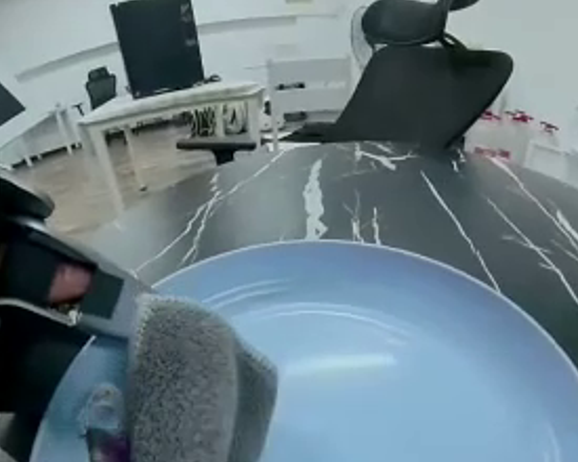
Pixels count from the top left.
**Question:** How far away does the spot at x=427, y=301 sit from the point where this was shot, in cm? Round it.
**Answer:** I'd say 19 cm.

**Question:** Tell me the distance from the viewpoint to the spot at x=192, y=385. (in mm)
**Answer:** Somewhere near 85 mm.

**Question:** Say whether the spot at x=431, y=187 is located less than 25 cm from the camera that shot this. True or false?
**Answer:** false

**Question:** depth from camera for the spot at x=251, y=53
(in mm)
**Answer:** I'd estimate 4820 mm.

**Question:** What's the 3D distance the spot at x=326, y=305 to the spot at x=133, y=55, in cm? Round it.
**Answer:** I get 172 cm.

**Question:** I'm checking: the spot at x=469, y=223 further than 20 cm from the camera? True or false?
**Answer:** true

